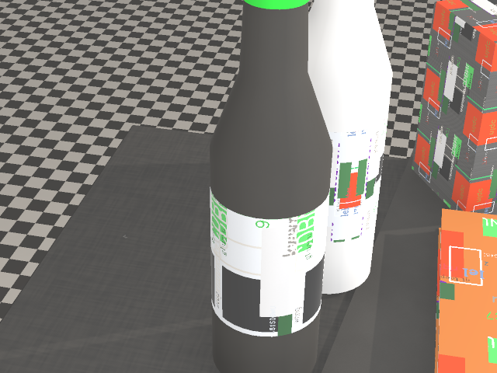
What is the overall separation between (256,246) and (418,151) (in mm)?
260

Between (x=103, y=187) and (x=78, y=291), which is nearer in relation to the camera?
(x=78, y=291)

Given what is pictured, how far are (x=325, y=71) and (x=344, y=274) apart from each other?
136mm

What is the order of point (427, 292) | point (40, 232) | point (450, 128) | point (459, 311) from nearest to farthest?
point (459, 311) → point (427, 292) → point (450, 128) → point (40, 232)

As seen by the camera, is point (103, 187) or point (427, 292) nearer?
point (427, 292)

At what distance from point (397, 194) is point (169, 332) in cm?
21.1

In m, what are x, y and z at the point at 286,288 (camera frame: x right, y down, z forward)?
(0.019, 0.051, 0.442)

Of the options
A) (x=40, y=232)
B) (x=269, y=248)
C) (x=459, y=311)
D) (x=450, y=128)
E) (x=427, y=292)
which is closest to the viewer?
(x=269, y=248)

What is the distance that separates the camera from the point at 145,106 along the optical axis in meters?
2.233

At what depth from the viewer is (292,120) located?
1.310ft

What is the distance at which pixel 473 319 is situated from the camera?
50.1 centimetres

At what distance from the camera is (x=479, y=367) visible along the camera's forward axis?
470 millimetres

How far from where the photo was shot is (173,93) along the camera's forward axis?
229.1 centimetres

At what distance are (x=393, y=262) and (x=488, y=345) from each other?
0.337 ft

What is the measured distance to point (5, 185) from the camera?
192.2 cm

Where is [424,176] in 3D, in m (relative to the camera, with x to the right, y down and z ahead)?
(0.130, -0.008, 0.648)

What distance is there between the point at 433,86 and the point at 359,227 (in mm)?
145

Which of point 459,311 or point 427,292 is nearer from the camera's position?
point 459,311

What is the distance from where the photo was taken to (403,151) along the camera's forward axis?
6.774 feet

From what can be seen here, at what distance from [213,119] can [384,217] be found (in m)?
1.585

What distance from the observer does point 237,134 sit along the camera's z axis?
0.405 m

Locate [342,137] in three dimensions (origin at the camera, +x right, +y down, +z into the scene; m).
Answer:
(0.051, -0.027, 0.482)

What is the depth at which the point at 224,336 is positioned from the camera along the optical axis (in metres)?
0.472
